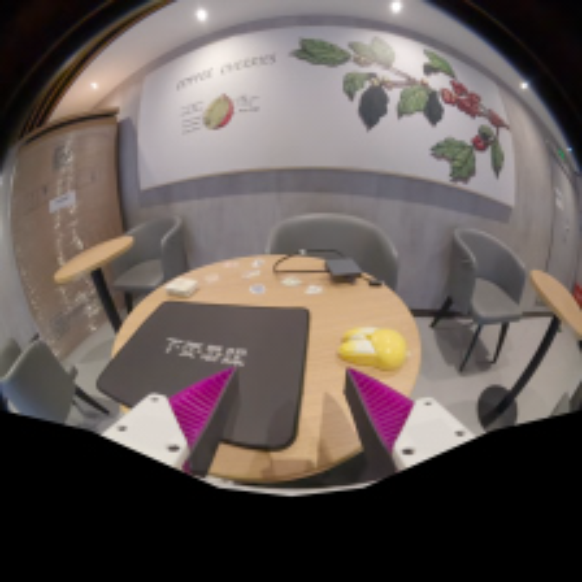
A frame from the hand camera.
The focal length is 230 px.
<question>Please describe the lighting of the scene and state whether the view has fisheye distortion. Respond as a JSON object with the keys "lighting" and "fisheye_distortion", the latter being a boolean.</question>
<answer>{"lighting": "bright indoor lighting from ceiling lights", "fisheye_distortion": true}</answer>
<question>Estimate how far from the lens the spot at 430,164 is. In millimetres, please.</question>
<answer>1039</answer>
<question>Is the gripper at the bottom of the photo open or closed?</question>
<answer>Open</answer>
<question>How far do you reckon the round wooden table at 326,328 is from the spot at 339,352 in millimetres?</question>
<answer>65</answer>
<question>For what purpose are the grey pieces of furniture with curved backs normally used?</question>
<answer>Sitting</answer>
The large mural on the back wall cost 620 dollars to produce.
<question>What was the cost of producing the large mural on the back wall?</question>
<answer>The mural cost 620 dollars to produce.</answer>
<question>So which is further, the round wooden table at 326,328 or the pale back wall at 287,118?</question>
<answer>pale back wall</answer>
